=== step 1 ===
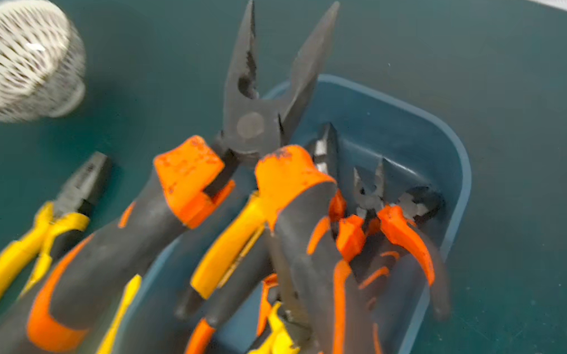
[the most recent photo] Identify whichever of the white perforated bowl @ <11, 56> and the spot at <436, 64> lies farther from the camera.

That would be the white perforated bowl @ <11, 56>.

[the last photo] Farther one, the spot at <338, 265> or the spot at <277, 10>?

The spot at <277, 10> is the farther one.

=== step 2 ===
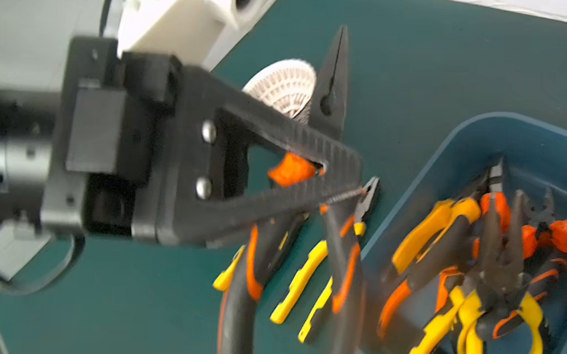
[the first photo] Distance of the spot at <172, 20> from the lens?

About 45.9 centimeters.

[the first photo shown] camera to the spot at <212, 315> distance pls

It's 23.5 centimeters away.

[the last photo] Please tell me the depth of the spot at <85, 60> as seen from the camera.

I'd estimate 14.6 centimeters.

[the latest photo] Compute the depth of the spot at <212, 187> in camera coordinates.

I'd estimate 14.4 centimeters.

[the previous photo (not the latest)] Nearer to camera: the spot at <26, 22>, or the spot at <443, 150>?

Going with the spot at <443, 150>.

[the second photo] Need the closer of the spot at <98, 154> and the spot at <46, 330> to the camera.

the spot at <98, 154>

